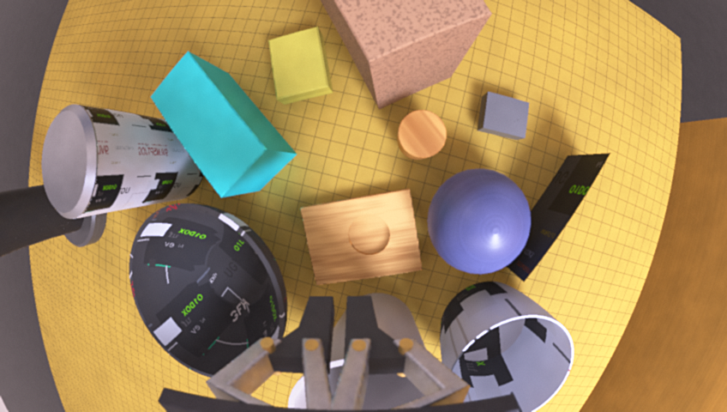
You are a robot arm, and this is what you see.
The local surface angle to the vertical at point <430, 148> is 90 degrees.
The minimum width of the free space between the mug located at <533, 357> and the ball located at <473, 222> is 17 mm.
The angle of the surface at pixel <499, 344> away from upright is 90 degrees.
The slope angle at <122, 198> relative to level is 90 degrees.
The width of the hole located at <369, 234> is 30 mm.
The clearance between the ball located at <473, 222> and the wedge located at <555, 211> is 7 mm.
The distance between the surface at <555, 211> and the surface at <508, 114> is 74 mm.
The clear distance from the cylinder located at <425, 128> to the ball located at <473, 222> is 18 mm.
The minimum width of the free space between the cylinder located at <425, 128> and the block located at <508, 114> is 31 mm.
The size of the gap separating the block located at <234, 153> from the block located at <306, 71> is 17 mm.
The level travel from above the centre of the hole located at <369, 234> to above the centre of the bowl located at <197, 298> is 114 mm.
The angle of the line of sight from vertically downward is 8 degrees.
